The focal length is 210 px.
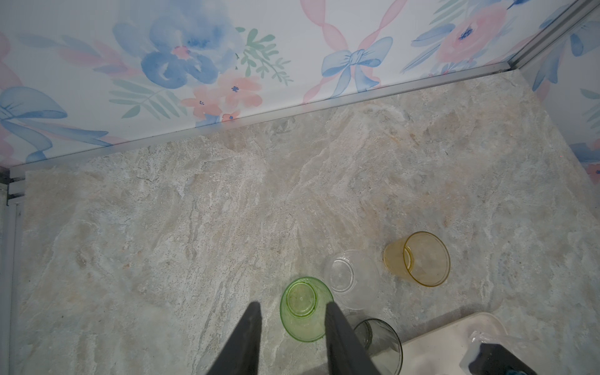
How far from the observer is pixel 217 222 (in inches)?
14.54

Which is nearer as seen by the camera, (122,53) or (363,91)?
(122,53)

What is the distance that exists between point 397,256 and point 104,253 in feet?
1.53

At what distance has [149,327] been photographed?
0.32 metres

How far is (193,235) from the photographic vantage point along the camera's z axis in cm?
36.0

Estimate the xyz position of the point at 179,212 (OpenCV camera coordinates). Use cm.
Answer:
(-20.4, 3.5, 36.9)

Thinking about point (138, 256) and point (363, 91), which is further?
point (363, 91)

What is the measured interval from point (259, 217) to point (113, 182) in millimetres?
266

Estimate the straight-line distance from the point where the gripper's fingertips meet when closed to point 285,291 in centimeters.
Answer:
27.3

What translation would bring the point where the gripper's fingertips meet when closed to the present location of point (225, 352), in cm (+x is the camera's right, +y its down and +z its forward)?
(-2.2, -0.3, -2.9)

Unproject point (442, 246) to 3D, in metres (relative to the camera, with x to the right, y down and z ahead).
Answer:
(0.218, 0.077, 0.313)

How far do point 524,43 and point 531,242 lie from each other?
1.539ft

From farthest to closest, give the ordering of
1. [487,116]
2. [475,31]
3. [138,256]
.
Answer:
1. [487,116]
2. [475,31]
3. [138,256]

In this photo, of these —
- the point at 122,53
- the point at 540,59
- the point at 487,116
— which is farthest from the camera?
the point at 540,59

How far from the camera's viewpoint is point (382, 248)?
1.254ft

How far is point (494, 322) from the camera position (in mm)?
358

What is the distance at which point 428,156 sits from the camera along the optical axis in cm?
44.4

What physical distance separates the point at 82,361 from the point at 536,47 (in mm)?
1101

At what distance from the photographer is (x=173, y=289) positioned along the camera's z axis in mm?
335

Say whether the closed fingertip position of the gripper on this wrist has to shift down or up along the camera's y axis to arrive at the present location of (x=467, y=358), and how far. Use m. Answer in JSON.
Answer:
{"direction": "down", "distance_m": 0.106}

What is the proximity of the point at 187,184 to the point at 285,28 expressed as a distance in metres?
0.29

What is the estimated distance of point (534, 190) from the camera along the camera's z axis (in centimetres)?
44.3

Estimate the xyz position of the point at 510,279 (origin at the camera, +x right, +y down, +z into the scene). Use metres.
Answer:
(0.395, 0.152, 0.386)

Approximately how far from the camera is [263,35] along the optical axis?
12.42 inches

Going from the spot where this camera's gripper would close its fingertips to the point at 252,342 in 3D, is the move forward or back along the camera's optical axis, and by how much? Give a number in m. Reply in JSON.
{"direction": "back", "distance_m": 0.022}

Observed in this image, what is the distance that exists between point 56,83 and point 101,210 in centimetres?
18.4
